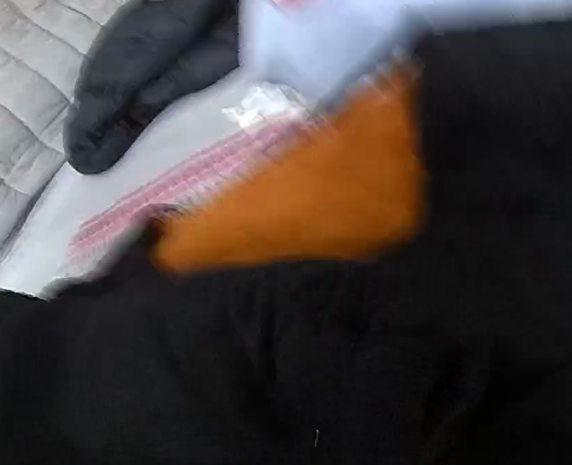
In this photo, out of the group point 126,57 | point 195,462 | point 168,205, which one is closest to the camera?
point 195,462

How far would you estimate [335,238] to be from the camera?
17.0 centimetres

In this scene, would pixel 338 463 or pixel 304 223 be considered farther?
pixel 304 223

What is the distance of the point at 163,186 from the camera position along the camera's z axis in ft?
1.29

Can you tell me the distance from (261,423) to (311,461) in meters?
0.02

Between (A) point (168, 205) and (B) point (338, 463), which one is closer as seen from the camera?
(B) point (338, 463)

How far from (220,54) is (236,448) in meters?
0.53

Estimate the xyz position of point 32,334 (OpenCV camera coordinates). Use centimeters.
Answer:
(-16.7, 5.1, 23.4)

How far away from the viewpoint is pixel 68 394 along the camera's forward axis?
7.28 inches

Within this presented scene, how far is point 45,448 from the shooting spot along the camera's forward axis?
0.17 meters

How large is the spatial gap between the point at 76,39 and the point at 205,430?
110.0 centimetres

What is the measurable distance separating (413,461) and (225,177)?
273mm

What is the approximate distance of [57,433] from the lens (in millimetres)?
175

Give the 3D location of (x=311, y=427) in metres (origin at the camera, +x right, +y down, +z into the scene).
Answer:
(0.006, 0.053, 0.108)

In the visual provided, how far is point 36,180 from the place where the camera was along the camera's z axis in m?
0.76

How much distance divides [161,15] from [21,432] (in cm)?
49.2

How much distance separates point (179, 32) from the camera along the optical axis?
517mm

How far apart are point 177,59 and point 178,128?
0.13 meters

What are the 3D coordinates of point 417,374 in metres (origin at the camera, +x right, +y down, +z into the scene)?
(0.034, 0.037, 0.103)

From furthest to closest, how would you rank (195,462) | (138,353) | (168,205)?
(168,205) > (138,353) > (195,462)

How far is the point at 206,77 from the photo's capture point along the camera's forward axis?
0.55 metres

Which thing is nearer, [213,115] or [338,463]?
[338,463]

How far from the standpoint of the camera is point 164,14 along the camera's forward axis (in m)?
0.49
